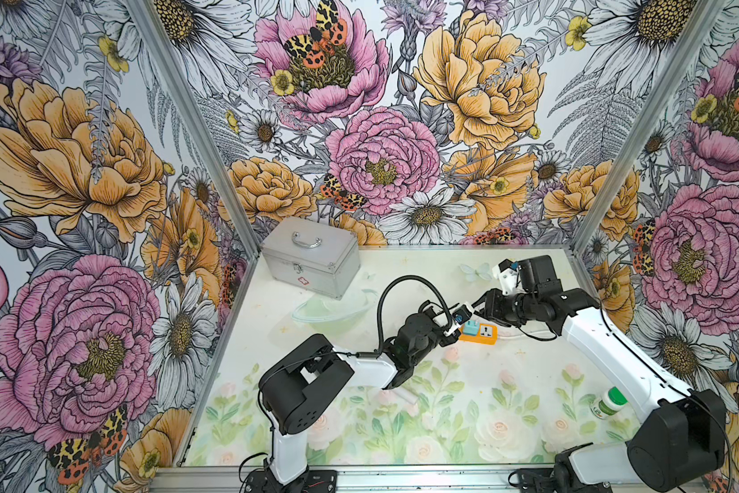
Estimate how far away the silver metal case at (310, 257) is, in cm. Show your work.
Edges: (304, 289), (315, 225)
True size ≈ 20.6 cm
Apparent size = sqrt((315 - 304)^2 + (289 - 225)^2) = 65 px
Focal length ≈ 340 px
Distance = focal length * true size / apparent size = 340 * 20.6 / 65 = 107.8 cm
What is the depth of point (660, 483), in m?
0.44
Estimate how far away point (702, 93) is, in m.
0.76
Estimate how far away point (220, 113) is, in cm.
90.4
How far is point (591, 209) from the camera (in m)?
1.14
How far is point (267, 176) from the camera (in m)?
1.05
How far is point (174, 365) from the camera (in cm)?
83.9
